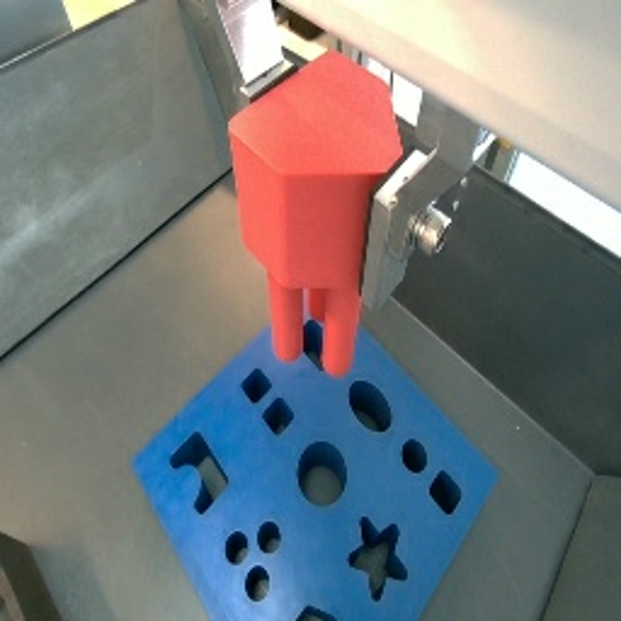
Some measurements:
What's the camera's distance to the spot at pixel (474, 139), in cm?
Approximately 8.8 centimetres.
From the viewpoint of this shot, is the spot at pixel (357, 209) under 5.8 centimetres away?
No.
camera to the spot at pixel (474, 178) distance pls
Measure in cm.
Approximately 32.8 centimetres.
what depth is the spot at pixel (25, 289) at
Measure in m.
Approximately 0.440 metres.
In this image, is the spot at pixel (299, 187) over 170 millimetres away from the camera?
No.
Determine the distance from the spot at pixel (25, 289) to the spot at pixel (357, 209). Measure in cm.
Approximately 47.2 centimetres.
